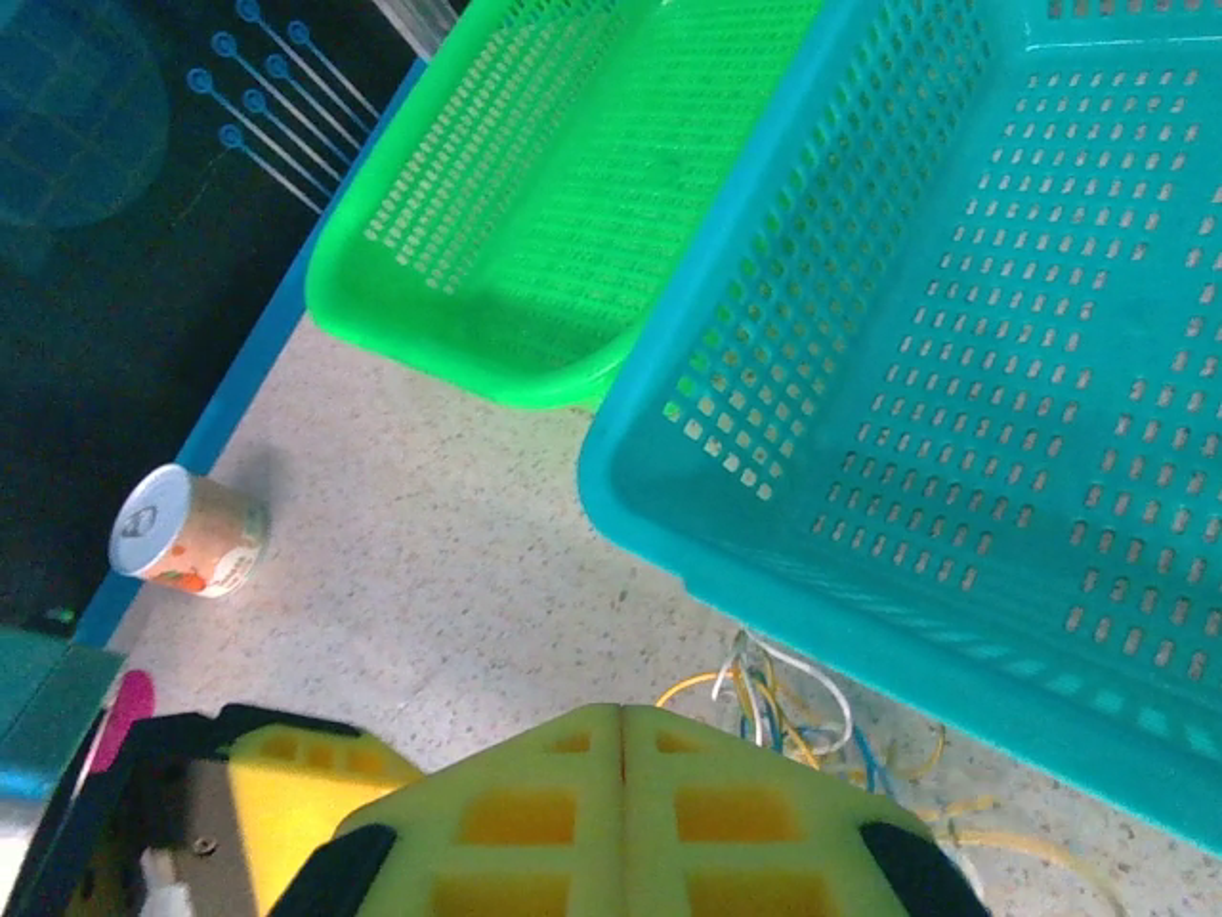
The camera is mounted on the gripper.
Would the robot find the paper cup narrow enough for its fingers, which open to 0.2 meters?
1) Yes
2) No
Answer: 1) Yes
Keeping the teal basket seen at column 909, row 428 where it is, which way must the green basket seen at column 510, row 230 be moved to reach it, right or left?
1) right
2) left
Answer: 1) right
To bring the green basket seen at column 510, row 230 to the paper cup, should the robot move it toward the left or the right side of the image?
1) left
2) right
Answer: 1) left
